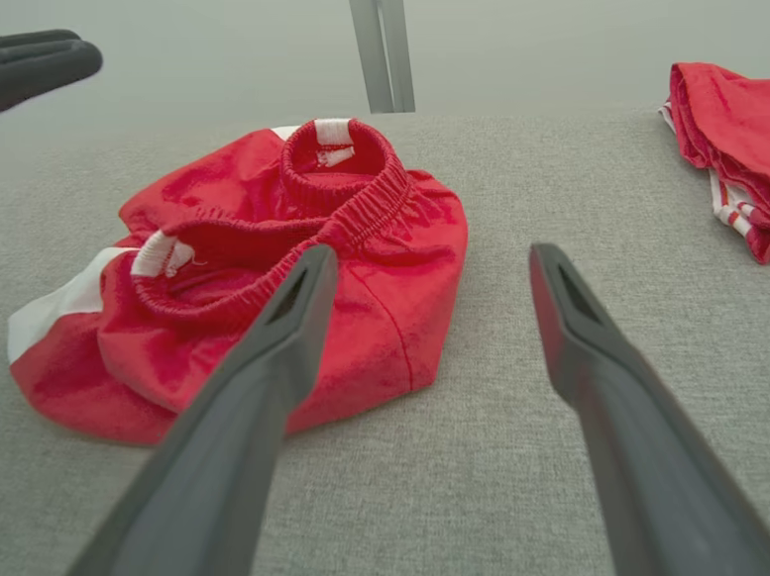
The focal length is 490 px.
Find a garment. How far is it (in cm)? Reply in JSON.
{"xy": [121, 339], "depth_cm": 18.6}
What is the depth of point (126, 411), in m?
0.19
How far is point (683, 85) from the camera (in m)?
0.34
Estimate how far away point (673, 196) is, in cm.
29.1
